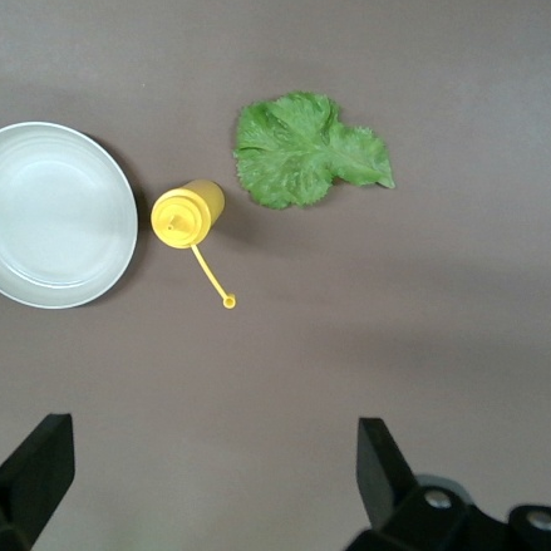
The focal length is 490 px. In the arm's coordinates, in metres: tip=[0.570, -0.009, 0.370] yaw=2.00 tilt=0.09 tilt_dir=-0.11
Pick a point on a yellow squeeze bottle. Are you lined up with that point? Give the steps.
Yellow squeeze bottle: at (186, 212)
Where the gripper would land: (254, 239)
Error right in the image ≈ -0.047 m
Error up in the image ≈ 0.048 m
Image right, in the arm's axes = (cos(yaw), sin(yaw)) = (cos(2.00), sin(2.00)) = (-0.416, 0.909)
Image up, in the arm's axes = (-sin(yaw), cos(yaw)) = (-0.909, -0.416)
Move = error right × image right + error up × image up = -0.047 × (-0.416, 0.909) + 0.048 × (-0.909, -0.416) = (-0.024, -0.063) m
Target = tip + move = (0.570, -0.009) + (-0.024, -0.063) = (0.546, -0.072) m
Length of the move = √((-0.024)² + (-0.063)²) = 0.067 m
Lined up (within 0.02 m)? 0.067 ≥ 0.02, so no
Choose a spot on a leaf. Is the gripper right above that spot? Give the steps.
Leaf: at (294, 148)
Where the gripper would land: (254, 239)
Error right in the image ≈ 0.041 m
Error up in the image ≈ 0.097 m
Image right, in the arm's axes = (cos(yaw), sin(yaw)) = (cos(2.00), sin(2.00)) = (-0.416, 0.909)
Image up, in the arm's axes = (-sin(yaw), cos(yaw)) = (-0.909, -0.416)
Move = error right × image right + error up × image up = 0.041 × (-0.416, 0.909) + 0.097 × (-0.909, -0.416) = (-0.105, -0.003) m
Target = tip + move = (0.570, -0.009) + (-0.105, -0.003) = (0.465, -0.012) m
Length of the move = √((-0.105)² + (-0.003)²) = 0.105 m
Lined up (within 0.02 m)? 0.105 ≥ 0.02, so no
